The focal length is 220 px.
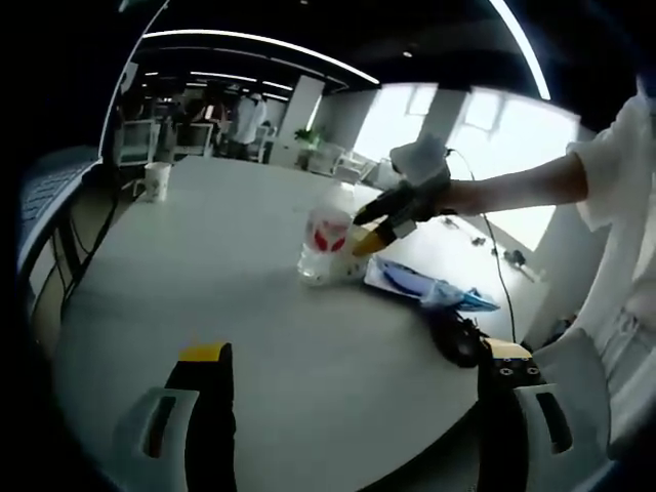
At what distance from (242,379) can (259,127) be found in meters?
3.103

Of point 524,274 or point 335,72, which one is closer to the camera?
point 524,274

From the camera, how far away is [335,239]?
290 millimetres

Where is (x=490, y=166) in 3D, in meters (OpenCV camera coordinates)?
(1.772, -1.094, 2.167)

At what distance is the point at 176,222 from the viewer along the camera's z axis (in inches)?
12.51

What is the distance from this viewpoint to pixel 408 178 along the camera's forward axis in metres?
0.278

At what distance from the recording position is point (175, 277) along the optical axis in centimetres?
22.2

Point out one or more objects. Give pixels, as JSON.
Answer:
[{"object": "paper cup", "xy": [152, 182]}]

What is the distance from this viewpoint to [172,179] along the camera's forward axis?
0.470 meters

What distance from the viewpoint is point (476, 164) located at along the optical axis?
2345 mm

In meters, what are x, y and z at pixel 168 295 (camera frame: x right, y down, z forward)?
(-0.222, 0.052, 0.194)

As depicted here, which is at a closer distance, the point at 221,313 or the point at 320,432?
the point at 320,432

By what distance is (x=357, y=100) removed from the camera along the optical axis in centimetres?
444.4

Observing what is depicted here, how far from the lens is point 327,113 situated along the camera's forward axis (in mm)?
5229

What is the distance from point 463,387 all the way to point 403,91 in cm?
475.8

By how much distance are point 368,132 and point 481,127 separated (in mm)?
2649

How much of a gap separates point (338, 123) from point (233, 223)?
5.614 m

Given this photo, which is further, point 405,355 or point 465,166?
point 465,166
